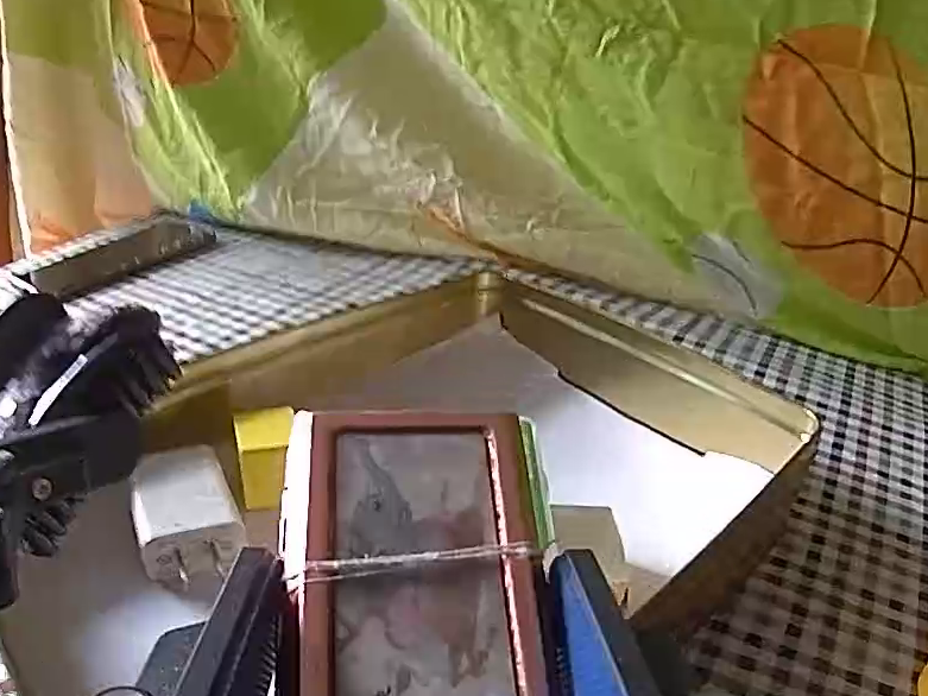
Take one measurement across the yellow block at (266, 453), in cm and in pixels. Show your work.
True size ~ 3.9 cm
Endpoints: (262, 408), (273, 509)
Apparent size = sqrt((273 - 262)**2 + (509 - 408)**2) = 102 px
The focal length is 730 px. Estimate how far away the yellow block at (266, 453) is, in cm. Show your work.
Depth = focal length * true size / apparent size = 730 * 3.9 / 102 = 27.9 cm
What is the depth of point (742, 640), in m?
0.226
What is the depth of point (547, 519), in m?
0.121
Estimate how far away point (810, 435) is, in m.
0.257
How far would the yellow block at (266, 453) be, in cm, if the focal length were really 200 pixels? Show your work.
Depth = focal length * true size / apparent size = 200 * 3.9 / 102 = 7.6 cm
